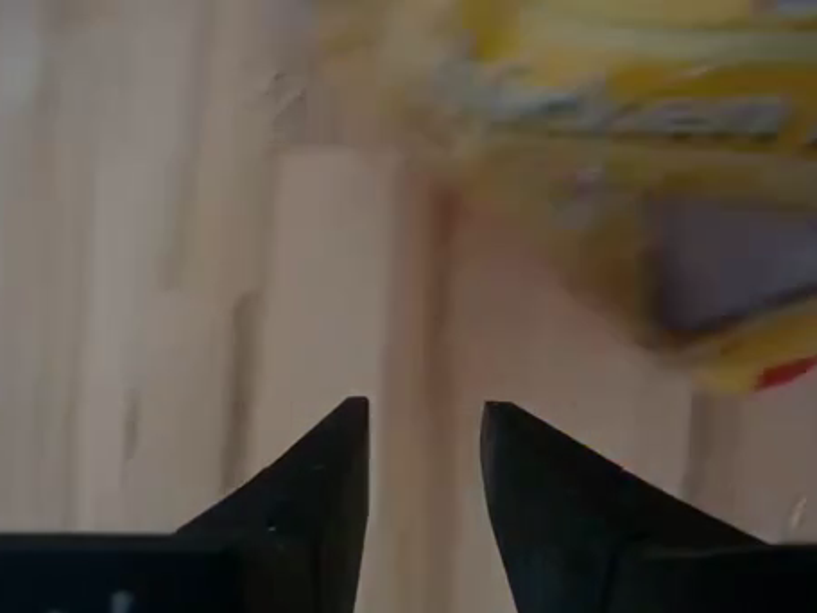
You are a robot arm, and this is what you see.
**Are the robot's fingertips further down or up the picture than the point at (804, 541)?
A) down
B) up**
B

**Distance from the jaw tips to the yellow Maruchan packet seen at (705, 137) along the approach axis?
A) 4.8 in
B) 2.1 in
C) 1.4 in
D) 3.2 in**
D

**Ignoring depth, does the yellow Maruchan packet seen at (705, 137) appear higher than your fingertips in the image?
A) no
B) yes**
B

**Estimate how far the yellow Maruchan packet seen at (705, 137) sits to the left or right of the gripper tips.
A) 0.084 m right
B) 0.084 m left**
A

